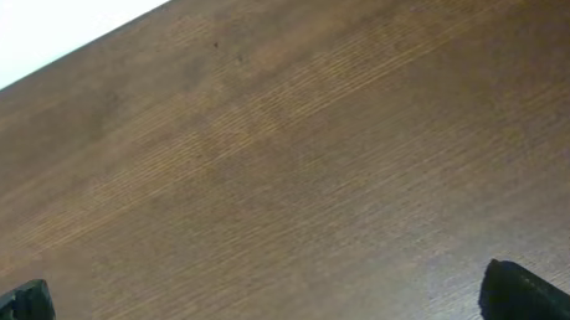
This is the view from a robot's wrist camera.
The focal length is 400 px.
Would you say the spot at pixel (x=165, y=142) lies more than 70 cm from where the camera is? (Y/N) N
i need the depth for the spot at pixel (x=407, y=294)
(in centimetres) 31.0 cm from the camera.
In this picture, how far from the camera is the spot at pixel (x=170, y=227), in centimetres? Roughly 31.5 cm.
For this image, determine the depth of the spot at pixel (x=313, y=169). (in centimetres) The depth is 32.3 cm.
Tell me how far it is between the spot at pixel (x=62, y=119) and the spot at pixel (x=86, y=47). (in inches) Around 2.6 in, point to point.
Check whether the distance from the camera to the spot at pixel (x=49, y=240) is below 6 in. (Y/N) N
